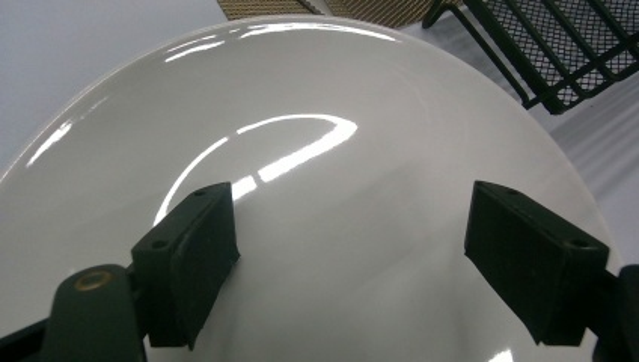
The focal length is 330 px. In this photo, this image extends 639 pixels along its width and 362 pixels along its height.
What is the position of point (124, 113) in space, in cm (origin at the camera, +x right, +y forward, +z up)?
(-6.5, 10.9, 2.2)

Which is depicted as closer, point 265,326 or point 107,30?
point 265,326

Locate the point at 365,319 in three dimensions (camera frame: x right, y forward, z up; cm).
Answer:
(1.7, 11.6, -5.0)

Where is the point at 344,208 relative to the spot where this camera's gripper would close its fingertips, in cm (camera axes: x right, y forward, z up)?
(-0.1, 1.5, -0.4)

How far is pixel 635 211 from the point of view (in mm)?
155

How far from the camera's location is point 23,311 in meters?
0.090

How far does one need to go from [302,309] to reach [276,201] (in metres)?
0.040

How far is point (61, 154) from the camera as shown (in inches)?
3.91

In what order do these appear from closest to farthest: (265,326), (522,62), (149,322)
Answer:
1. (149,322)
2. (265,326)
3. (522,62)

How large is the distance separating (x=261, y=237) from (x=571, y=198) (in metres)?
0.119

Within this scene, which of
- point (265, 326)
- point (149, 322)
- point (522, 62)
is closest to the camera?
point (149, 322)

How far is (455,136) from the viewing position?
13.5cm

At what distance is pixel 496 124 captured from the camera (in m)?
0.132

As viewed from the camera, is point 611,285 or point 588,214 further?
point 588,214

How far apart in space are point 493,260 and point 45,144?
133 mm

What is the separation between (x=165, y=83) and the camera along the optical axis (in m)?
0.114

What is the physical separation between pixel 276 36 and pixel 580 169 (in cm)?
15.5

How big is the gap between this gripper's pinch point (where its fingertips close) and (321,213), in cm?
1.7

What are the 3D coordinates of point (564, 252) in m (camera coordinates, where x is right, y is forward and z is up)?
(0.050, 0.066, -0.015)

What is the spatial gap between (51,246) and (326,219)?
0.286 ft

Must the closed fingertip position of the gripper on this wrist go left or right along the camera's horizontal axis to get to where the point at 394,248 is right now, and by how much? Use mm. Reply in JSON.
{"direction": "right", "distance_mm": 19}

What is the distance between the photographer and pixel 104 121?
0.106m

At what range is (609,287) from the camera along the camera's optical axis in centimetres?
6.5

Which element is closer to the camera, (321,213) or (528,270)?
(528,270)

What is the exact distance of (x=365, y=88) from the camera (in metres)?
0.134

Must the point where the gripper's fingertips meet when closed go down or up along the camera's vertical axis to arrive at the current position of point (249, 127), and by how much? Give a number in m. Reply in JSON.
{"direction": "up", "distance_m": 0.027}

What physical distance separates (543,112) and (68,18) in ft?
0.723
